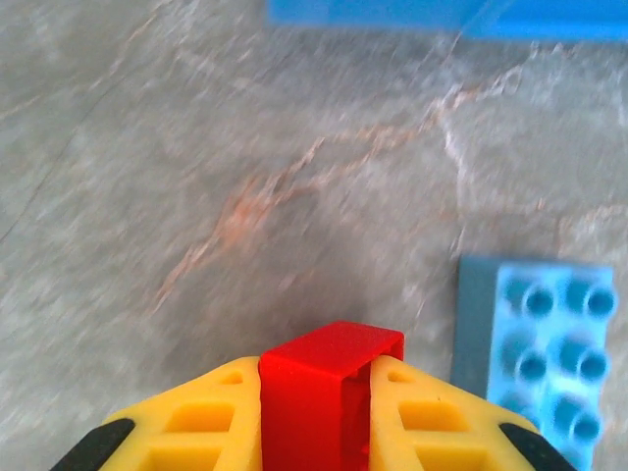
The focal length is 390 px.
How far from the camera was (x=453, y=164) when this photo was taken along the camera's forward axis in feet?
0.357

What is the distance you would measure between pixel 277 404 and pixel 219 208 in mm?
54

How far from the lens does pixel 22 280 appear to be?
9.8 centimetres

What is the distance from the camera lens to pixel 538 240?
11.4cm

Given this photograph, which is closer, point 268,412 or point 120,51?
point 268,412

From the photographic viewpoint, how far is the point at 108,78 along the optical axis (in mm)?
96

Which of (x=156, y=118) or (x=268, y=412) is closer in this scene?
(x=268, y=412)

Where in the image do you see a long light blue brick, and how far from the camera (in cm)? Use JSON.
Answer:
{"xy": [545, 343], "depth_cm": 9.6}

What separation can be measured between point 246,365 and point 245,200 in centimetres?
4.2

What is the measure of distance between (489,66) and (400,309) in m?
0.073

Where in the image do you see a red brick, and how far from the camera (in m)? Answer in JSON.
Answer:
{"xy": [332, 392], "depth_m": 0.069}

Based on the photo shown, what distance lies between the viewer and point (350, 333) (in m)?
0.092

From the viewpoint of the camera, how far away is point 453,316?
0.372 ft

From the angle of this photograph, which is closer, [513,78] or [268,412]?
[268,412]

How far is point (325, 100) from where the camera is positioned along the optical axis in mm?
103

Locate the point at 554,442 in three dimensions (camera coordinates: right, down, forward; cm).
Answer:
(6.4, 5.4, 9.9)

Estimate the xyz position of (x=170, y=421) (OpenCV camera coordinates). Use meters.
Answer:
(-0.023, 0.031, 0.064)

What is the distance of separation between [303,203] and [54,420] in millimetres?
89

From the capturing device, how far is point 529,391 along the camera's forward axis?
0.097 m
